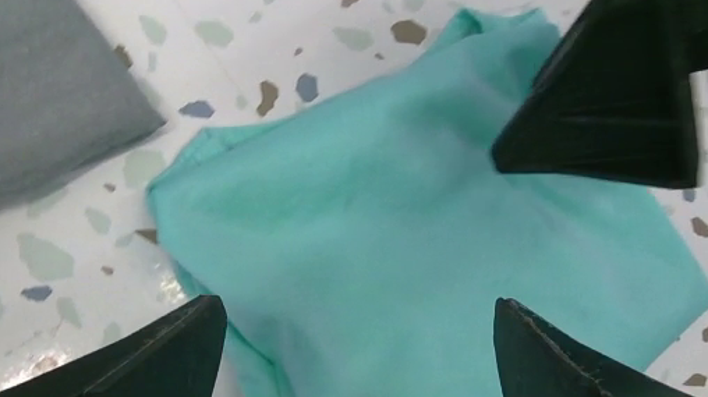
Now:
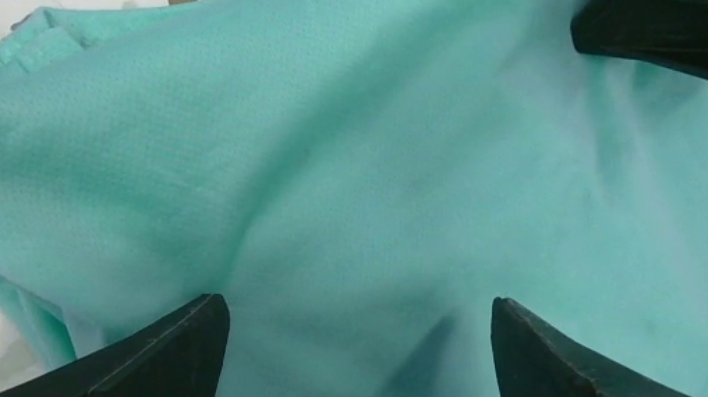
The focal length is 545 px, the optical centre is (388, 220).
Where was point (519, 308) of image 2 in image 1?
on the gripper
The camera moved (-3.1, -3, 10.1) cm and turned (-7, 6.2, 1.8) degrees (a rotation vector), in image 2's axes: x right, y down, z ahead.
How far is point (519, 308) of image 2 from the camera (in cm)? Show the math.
Same point in image 1: it moves with the camera, so can't triangulate
Depth ≈ 13.3 cm
